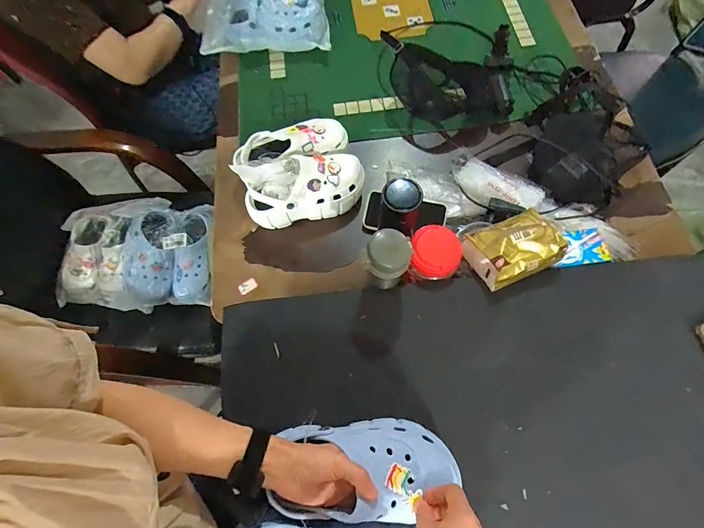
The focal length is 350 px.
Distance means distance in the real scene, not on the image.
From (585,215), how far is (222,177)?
0.748 metres

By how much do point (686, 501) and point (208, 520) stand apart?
588mm

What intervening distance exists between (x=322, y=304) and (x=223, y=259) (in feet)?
0.826

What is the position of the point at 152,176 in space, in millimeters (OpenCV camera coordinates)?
(-839, -369, 1482)

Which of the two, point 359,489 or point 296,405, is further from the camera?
point 296,405

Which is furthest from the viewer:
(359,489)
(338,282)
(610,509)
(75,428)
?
(338,282)

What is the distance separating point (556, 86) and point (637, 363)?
616mm

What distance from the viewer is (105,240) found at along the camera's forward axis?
91.1 centimetres

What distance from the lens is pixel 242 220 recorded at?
2.421 feet

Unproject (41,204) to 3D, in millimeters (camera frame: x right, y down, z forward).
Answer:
(-817, -156, 925)

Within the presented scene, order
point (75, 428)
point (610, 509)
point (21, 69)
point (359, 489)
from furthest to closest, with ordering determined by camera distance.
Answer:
point (21, 69)
point (610, 509)
point (359, 489)
point (75, 428)

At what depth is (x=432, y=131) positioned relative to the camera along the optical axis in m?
0.840

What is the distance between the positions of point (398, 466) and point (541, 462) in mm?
223

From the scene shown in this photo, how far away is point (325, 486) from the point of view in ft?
1.344

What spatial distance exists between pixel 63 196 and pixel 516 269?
113.0 cm

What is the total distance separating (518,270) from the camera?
0.558 metres

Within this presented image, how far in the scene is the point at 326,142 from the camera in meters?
0.743

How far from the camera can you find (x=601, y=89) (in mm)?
783

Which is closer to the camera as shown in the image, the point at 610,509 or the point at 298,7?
the point at 610,509

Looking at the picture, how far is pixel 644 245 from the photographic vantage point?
705 mm

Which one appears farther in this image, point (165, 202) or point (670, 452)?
point (165, 202)

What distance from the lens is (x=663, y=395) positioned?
0.507 m

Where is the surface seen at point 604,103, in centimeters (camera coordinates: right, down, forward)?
(57.0, -36.4, 79.7)
